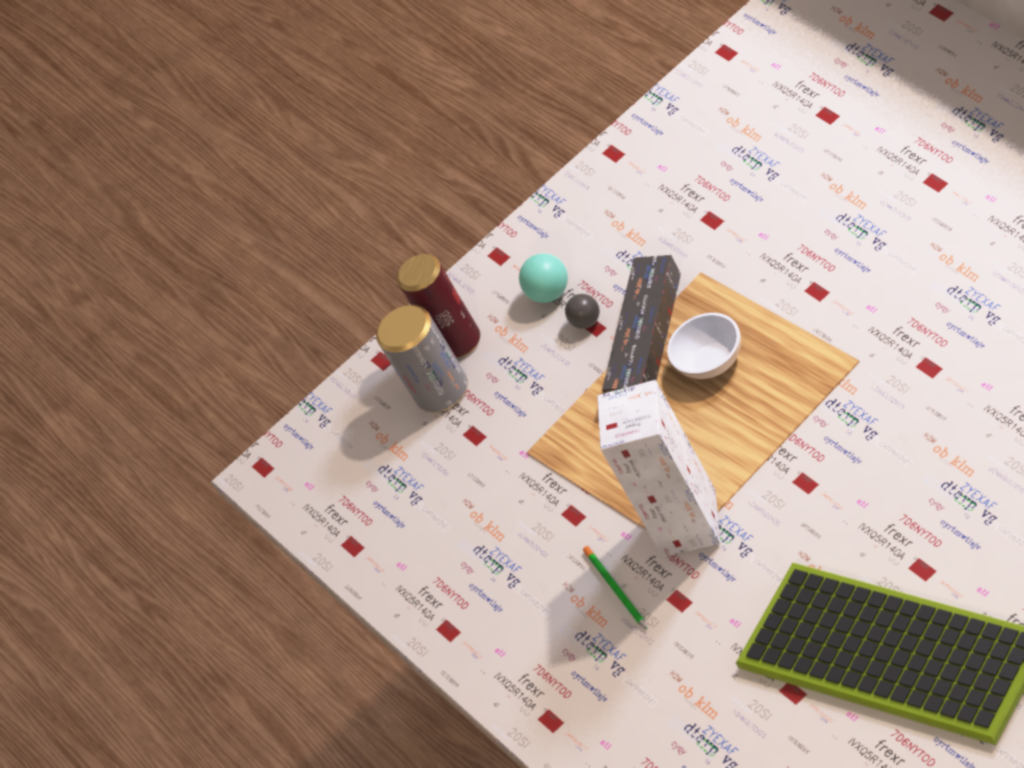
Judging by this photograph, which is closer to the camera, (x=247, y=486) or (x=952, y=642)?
(x=952, y=642)

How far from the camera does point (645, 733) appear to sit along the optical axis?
11.466ft

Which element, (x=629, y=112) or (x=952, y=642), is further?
(x=629, y=112)

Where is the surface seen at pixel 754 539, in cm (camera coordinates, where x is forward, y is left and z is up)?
(359.8, -25.6, -16.4)

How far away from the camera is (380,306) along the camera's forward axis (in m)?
5.04

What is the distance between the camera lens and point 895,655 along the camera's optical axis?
342.0 cm

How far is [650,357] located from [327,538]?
0.42 metres

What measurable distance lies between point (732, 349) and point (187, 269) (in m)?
1.67

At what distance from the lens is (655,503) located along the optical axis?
355.1cm

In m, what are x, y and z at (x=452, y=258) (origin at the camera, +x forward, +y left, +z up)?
(5.049, 0.088, 0.186)

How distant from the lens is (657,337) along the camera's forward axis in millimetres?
3789

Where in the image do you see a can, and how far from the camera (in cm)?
[422,358], 380.3 cm

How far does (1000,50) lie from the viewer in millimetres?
3902

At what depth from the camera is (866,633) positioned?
3.45 metres

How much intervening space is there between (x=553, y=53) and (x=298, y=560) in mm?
1619

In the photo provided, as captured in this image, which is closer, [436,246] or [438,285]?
[438,285]

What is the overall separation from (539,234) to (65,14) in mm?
1971

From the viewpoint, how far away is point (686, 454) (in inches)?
140.21
